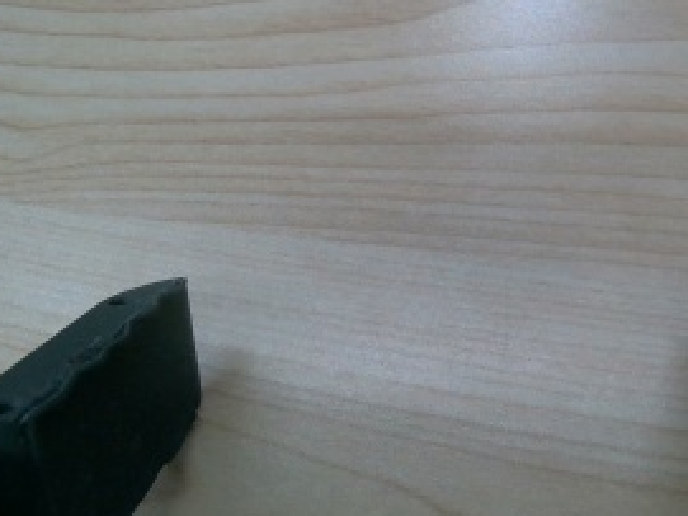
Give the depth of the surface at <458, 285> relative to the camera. roughly 0.104 meters
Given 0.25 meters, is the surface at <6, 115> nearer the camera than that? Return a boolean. true
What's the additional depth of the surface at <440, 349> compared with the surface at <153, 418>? roughly 0.021 meters
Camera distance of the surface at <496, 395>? roughly 0.094 meters
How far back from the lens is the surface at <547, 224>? roughly 0.108 meters
